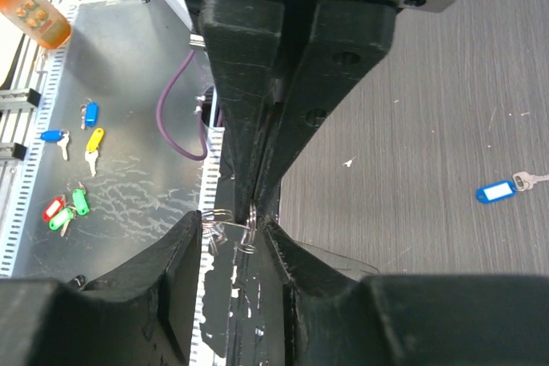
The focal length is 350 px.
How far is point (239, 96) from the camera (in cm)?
12.2
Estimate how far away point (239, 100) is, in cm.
12.4
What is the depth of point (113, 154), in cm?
62.2
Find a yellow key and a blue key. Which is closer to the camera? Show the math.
Yellow key: at (98, 133), depth ≈ 63.6 cm
Blue key: at (502, 190), depth ≈ 45.3 cm
Depths: 45.3 < 63.6
Answer: blue key
